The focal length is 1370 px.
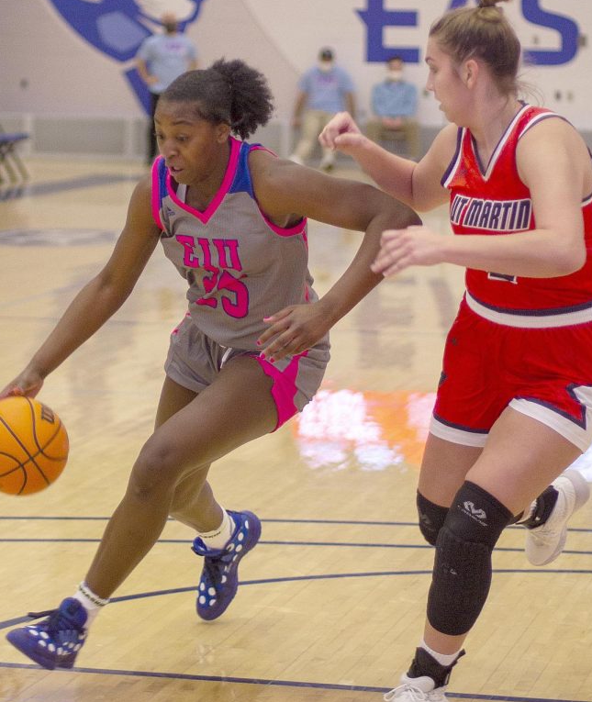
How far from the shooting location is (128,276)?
3638 millimetres

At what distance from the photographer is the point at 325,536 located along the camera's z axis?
15.5 feet

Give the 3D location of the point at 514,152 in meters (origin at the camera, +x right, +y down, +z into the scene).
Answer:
(0.49, -0.44, 3.06)

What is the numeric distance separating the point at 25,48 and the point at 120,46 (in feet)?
5.03

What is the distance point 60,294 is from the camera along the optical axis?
9.70 m

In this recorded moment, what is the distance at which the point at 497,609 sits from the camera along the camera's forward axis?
13.2 feet

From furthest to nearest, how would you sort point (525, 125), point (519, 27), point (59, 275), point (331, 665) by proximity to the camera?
point (519, 27) > point (59, 275) > point (331, 665) > point (525, 125)

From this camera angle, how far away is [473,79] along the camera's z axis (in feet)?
10.2

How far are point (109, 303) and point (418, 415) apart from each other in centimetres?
305

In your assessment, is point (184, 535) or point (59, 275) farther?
point (59, 275)

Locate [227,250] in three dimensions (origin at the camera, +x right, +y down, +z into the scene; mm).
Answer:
(-175, -257, 3469)

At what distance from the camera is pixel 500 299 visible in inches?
126

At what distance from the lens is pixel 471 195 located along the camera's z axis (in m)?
3.18

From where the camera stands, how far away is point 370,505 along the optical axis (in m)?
5.12

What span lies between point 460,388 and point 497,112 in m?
0.66

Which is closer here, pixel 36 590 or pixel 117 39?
pixel 36 590

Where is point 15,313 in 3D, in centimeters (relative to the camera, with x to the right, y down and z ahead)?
(-185, -25, 896)

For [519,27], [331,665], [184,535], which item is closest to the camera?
[331,665]

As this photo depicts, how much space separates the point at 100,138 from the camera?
1992 cm

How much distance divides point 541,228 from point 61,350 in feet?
4.62

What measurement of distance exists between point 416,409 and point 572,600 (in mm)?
2516

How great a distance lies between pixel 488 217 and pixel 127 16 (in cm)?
1703
